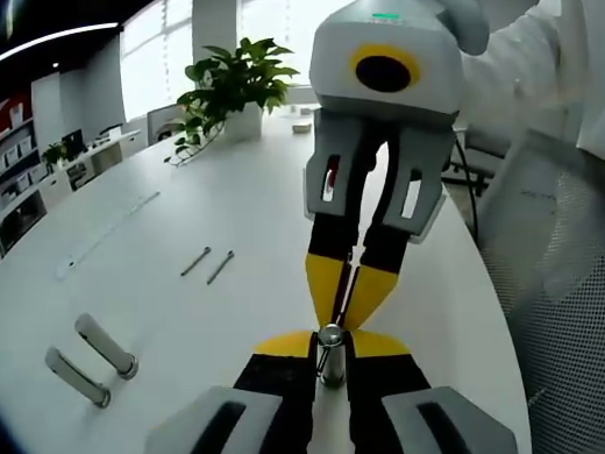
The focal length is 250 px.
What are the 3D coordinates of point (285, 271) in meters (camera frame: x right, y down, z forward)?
(-0.018, 0.046, 0.252)

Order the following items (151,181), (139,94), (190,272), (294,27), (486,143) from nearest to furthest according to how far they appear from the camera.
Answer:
1. (190,272)
2. (151,181)
3. (486,143)
4. (294,27)
5. (139,94)

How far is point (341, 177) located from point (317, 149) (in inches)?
0.87

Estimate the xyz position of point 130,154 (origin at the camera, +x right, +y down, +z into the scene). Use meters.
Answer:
(-2.172, -0.882, 2.437)

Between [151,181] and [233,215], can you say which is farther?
[151,181]

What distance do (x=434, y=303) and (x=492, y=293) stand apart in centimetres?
7.0

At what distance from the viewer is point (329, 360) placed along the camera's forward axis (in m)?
0.130

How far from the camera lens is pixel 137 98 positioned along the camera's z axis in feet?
9.133

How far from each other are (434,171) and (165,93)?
367.4cm

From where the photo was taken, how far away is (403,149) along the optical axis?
4.72 inches

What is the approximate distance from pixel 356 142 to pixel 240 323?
0.172 meters

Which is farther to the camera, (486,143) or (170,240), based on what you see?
(486,143)

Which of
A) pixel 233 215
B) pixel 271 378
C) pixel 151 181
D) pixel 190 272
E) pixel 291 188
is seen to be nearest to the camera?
pixel 271 378

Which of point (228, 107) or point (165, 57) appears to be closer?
point (228, 107)

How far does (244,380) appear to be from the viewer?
6.8cm

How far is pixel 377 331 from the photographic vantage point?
0.594 feet

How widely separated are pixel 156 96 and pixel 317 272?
3817mm

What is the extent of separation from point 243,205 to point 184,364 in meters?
0.265

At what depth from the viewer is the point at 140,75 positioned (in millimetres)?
2576

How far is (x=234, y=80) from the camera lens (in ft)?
2.220

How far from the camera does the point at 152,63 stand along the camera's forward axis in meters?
2.444

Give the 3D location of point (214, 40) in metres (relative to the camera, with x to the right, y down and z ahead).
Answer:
(-1.048, -2.062, 2.043)

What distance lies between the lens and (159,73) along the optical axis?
2505mm
